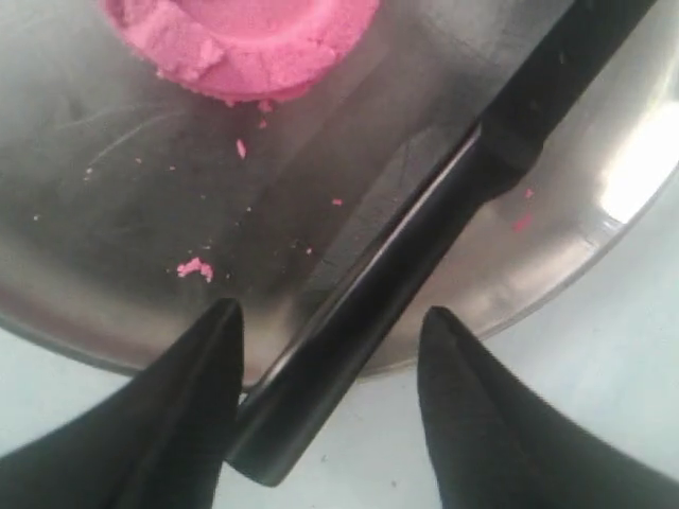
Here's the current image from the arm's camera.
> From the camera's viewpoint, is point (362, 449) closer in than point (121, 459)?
no
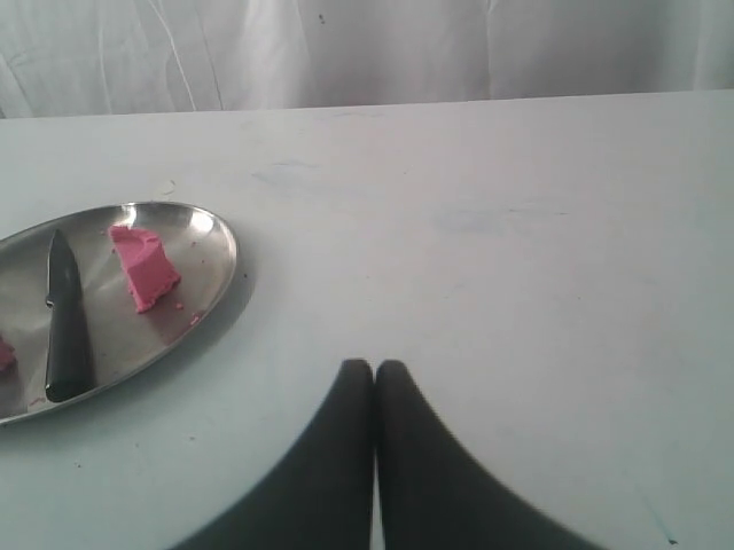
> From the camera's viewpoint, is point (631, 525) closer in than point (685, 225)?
yes
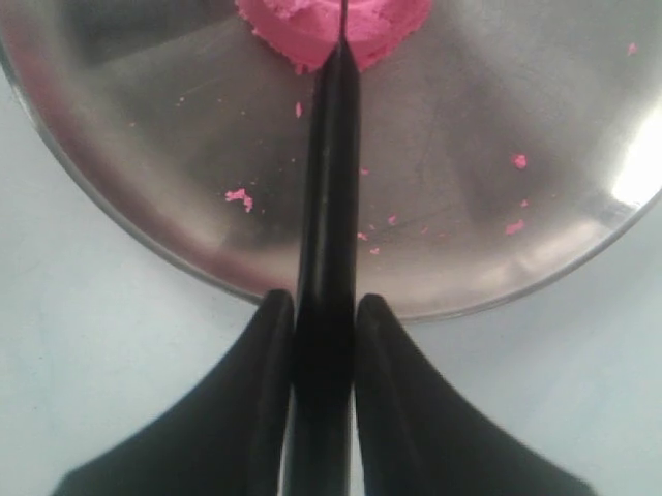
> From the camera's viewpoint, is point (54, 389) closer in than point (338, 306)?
no
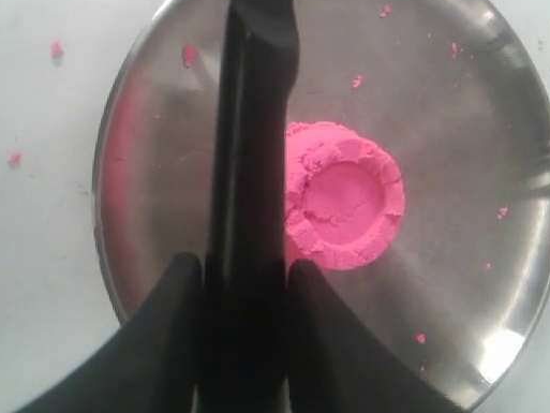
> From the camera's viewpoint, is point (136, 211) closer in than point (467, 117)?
yes
